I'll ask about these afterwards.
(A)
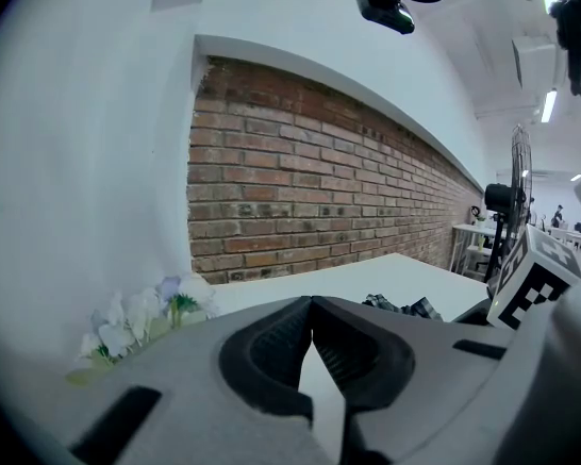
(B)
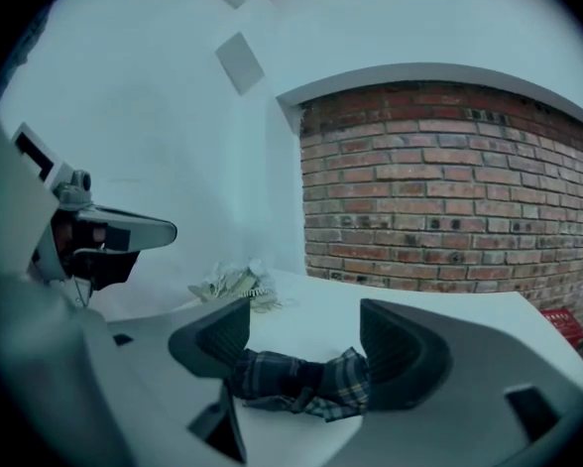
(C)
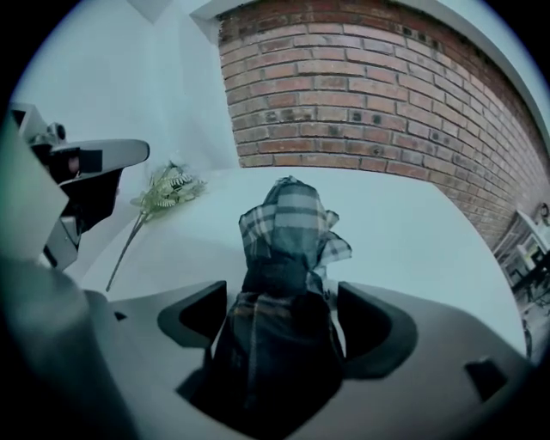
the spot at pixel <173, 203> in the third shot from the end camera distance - 0.390 metres
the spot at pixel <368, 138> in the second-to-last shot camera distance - 0.450 metres
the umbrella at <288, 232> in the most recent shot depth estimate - 0.099 metres
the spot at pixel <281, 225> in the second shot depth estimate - 0.549 metres
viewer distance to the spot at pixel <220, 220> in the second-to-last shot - 0.499 metres
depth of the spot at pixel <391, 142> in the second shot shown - 0.411 metres
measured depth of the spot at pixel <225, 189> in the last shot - 0.278 metres
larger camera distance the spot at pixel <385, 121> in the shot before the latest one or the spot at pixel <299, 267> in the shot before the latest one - The spot at pixel <299, 267> in the shot before the latest one
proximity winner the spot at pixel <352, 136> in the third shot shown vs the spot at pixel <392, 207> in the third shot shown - The spot at pixel <392, 207> in the third shot shown
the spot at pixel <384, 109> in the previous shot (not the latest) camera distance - 0.391 metres
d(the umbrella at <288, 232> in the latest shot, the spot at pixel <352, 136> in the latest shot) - 0.521 metres
